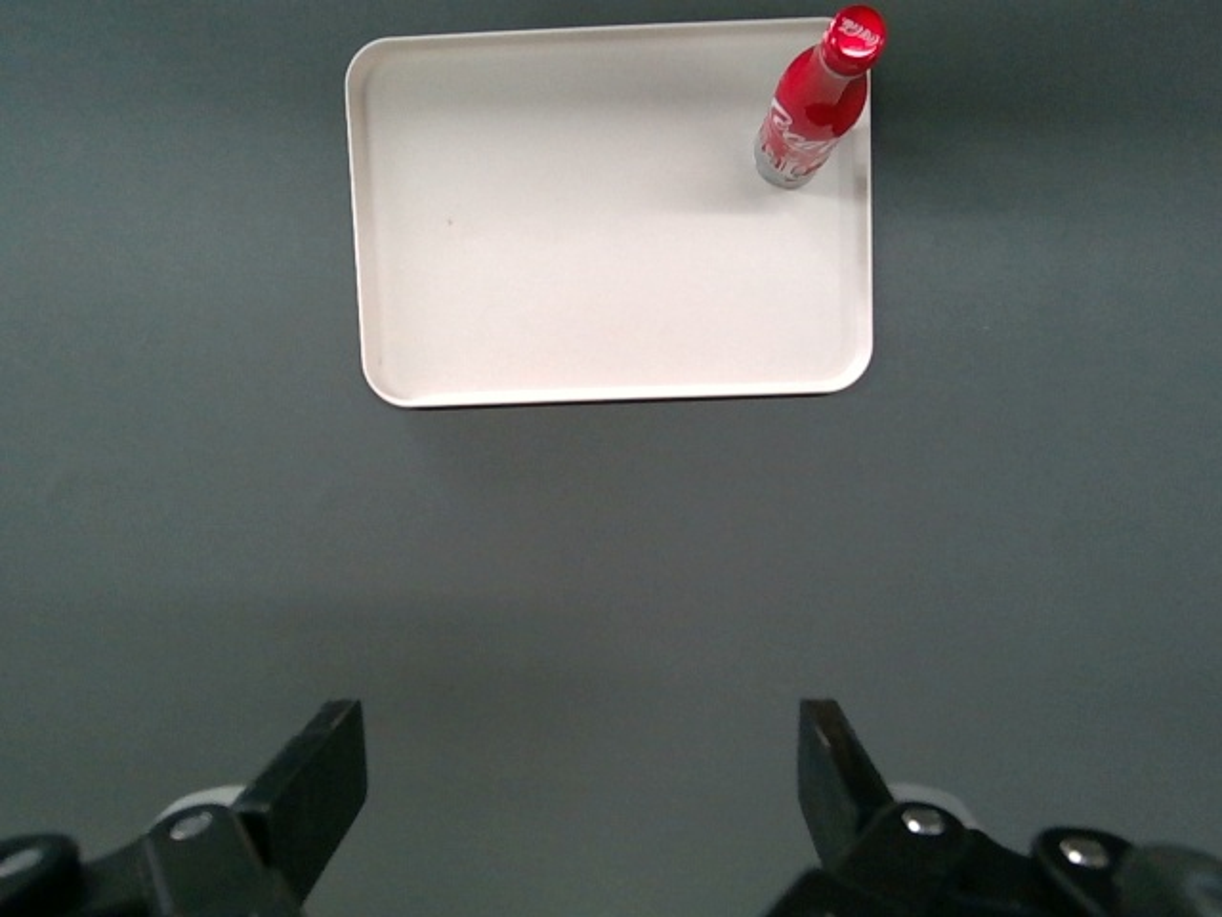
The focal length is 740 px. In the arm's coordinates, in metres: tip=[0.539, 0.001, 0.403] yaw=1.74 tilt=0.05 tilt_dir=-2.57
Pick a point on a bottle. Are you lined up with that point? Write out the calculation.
Bottle: pixel (821, 90)
Going straight down, the gripper lands at: (621, 489)
Error right in the image ~ 0.118 m
Error up in the image ~ 0.235 m
Image right, in the arm's axes = (cos(yaw), sin(yaw)) = (cos(1.74), sin(1.74)) = (-0.168, 0.986)
Image up, in the arm's axes = (-sin(yaw), cos(yaw)) = (-0.986, -0.168)
Move = error right * image right + error up * image up = 0.118 * (-0.168, 0.986) + 0.235 * (-0.986, -0.168) = (-0.252, 0.077) m
New position = tip + move = (0.539, 0.001) + (-0.252, 0.077) = (0.287, 0.078) m
Distance to move = sqrt((-0.252)**2 + 0.077**2) = 0.264 m
Lined up (within 0.02 m)? 0.264 >= 0.02, so no
